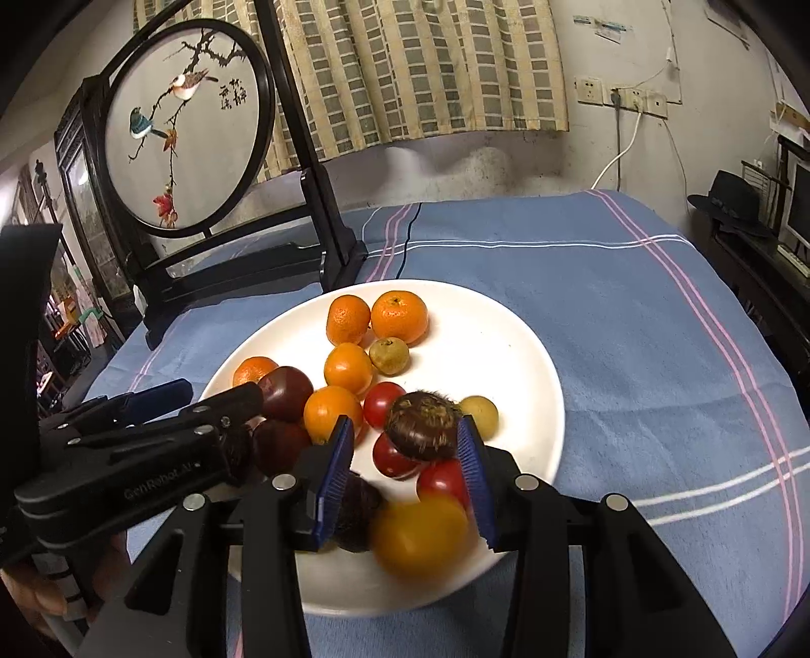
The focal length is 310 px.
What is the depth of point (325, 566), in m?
0.132
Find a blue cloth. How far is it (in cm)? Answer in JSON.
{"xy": [628, 345], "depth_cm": 20.4}
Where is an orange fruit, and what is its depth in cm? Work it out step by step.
Pixel: (347, 318)
Edges: (327, 318), (368, 323)
Apparent size = √((368 - 327)² + (323 - 318)²) = 41 px
Real size ≈ 3.4 cm
Distance from the camera = focal length · real size / apparent size = 310 · 3.4 / 41 = 25.7 cm
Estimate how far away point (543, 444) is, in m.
0.144
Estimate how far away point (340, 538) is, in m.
0.121
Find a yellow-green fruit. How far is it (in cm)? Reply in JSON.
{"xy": [487, 425], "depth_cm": 16.6}
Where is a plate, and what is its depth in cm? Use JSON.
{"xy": [476, 348], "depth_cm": 22.7}
